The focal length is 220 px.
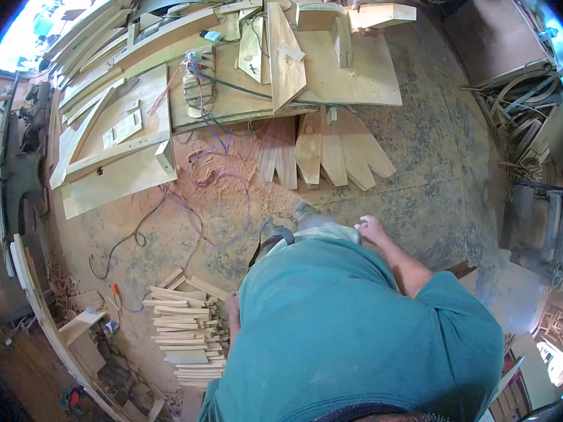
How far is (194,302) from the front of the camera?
1.36m

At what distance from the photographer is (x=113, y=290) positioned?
151.5cm

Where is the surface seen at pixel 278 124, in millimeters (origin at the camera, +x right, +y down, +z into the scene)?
(-18, -455, 1073)

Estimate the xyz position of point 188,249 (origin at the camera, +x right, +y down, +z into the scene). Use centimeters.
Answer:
(-66.0, 27.2, 142.2)

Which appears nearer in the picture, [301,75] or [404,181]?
[301,75]

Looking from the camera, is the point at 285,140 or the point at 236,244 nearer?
the point at 285,140

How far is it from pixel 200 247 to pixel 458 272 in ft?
7.23

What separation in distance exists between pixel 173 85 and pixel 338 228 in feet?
2.32

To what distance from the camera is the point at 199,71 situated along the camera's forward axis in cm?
48.1

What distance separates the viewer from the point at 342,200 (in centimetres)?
136.6

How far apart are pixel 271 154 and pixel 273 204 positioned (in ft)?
1.24

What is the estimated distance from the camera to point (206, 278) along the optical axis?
4.746ft

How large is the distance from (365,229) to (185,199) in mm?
1210

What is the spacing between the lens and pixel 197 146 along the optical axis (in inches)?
53.87

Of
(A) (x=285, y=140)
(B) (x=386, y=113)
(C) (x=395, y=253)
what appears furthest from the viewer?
(B) (x=386, y=113)

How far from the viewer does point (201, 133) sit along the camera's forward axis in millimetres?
1340

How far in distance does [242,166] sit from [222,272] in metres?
0.74

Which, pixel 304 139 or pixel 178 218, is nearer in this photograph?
pixel 304 139

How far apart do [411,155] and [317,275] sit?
1.42 meters

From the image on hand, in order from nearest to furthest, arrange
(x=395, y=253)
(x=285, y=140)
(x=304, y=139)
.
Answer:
1. (x=395, y=253)
2. (x=304, y=139)
3. (x=285, y=140)

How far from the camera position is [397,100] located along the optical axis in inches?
21.60

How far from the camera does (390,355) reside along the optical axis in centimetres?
15.6

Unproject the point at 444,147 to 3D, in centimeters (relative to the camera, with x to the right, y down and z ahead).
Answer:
(125.8, -50.1, 126.7)
